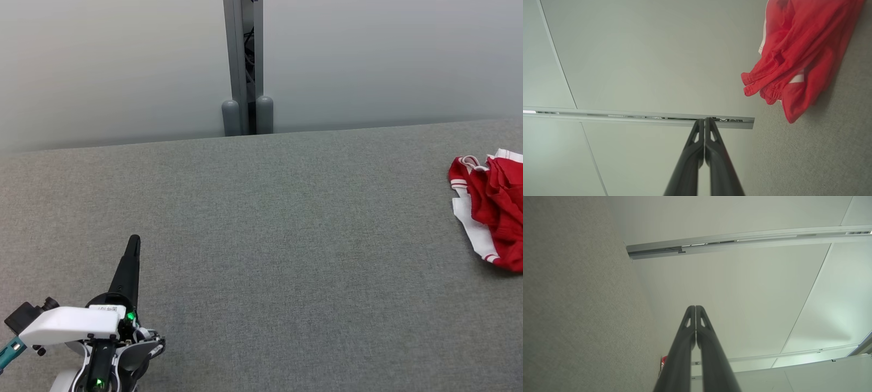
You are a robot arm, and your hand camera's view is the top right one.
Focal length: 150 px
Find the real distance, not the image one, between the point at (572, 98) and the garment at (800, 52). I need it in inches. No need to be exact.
32
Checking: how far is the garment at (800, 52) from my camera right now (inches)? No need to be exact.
8
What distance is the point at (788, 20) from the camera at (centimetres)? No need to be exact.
25
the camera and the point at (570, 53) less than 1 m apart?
yep
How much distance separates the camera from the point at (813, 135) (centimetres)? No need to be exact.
20
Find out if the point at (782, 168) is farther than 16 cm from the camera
yep
